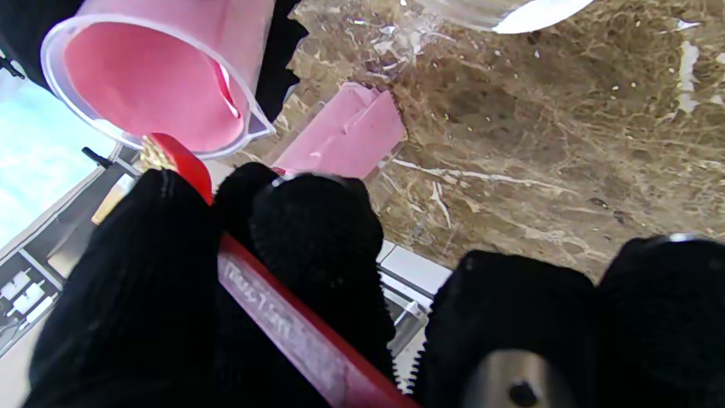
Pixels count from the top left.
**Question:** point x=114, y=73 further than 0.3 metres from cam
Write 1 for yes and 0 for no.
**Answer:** 0

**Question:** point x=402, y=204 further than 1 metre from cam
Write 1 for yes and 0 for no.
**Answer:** 0

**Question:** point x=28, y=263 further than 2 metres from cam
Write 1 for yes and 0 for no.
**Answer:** 0

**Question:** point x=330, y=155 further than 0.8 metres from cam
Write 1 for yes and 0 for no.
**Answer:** 0

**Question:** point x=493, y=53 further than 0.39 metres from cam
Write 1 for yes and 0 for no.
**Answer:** 0

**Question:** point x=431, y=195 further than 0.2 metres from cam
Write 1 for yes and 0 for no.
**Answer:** 1

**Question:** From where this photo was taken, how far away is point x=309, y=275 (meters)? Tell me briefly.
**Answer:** Its depth is about 0.081 metres.

